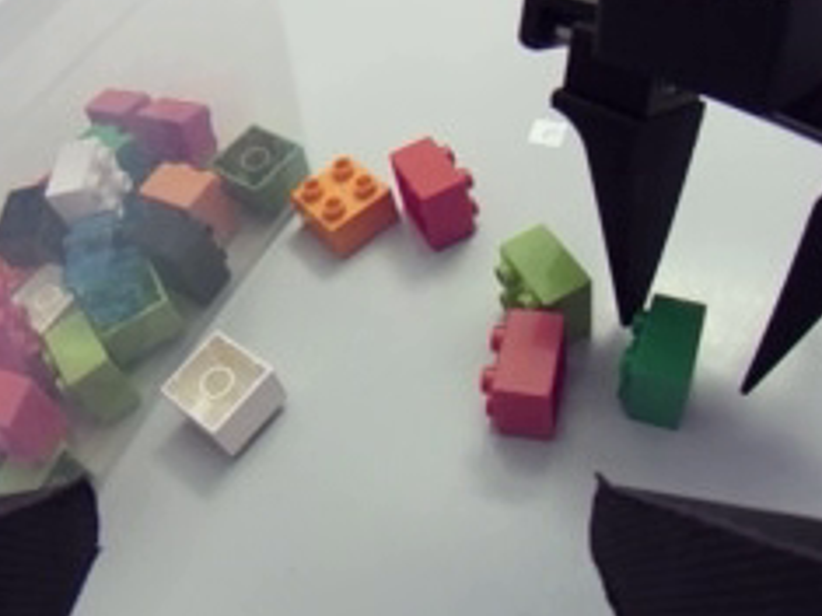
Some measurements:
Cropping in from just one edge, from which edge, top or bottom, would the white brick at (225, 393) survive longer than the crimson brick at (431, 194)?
top

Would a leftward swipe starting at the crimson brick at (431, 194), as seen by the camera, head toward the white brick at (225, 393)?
yes

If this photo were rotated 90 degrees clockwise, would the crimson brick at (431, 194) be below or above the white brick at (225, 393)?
below

